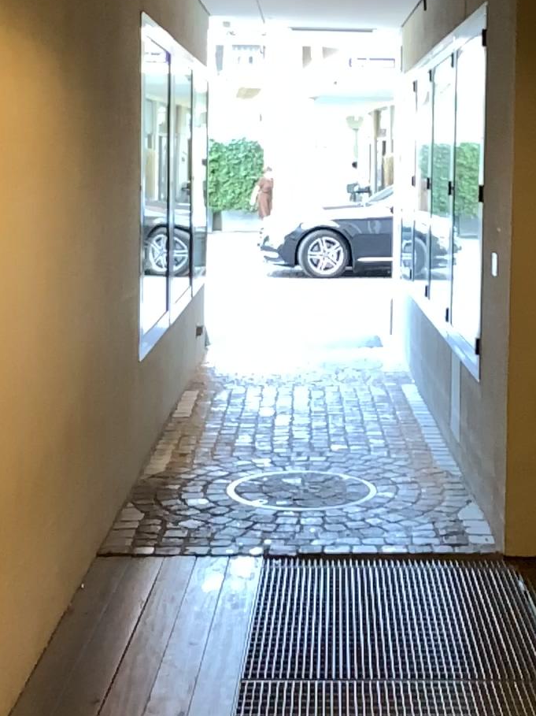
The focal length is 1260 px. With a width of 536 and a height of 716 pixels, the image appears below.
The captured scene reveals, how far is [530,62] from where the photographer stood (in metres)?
4.64

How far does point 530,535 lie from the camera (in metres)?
4.81

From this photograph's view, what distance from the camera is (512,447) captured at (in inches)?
187

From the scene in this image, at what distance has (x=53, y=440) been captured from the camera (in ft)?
13.0

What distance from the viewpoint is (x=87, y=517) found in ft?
15.3

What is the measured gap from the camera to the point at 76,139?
4.21 meters

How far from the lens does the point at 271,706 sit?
11.7 feet

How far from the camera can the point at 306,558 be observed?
471 centimetres

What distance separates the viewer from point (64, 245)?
4.07 meters
